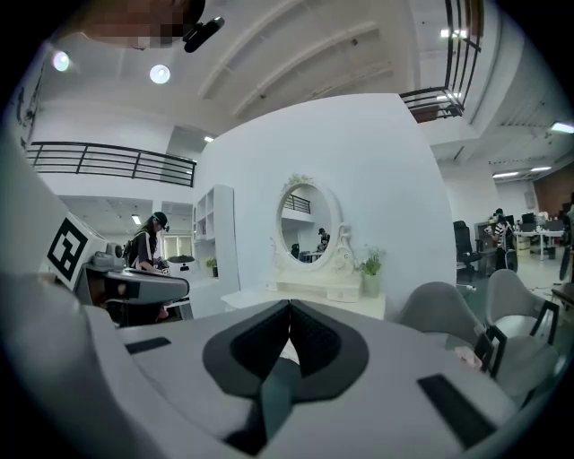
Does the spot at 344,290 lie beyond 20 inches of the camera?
Yes
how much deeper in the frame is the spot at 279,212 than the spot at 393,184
The spot at 279,212 sits deeper in the scene than the spot at 393,184, by 18.3 inches.
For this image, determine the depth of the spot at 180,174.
From the lens, the spot at 180,174 is about 112.2 inches away.
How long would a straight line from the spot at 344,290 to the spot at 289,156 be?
The segment joining the spot at 344,290 and the spot at 289,156 has a length of 42.5 inches.
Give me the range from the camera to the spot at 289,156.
By my estimate, the spot at 289,156 is 42.4 inches from the camera.
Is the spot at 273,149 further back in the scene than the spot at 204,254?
No
